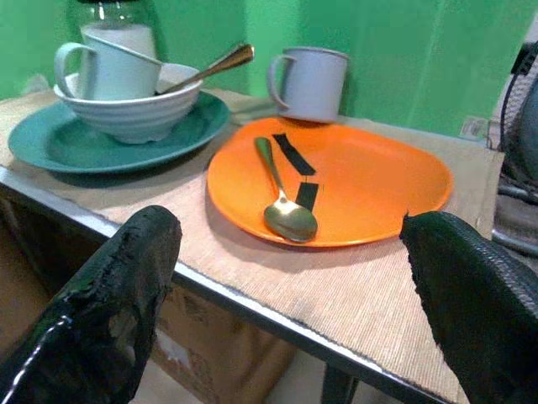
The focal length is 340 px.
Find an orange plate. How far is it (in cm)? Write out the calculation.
Position in the image: (371, 180)
Edge pixels: (206, 173), (448, 199)
Size in the image = sqrt((448 - 206)^2 + (199 - 173)^2) = 243 px
Actual size: about 20.7 cm
Distance from the camera = focal length * actual size / size in the image = 340 * 20.7 / 243 = 29.0 cm
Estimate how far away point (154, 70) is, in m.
0.349
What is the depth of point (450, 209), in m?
0.288
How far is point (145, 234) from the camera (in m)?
0.080
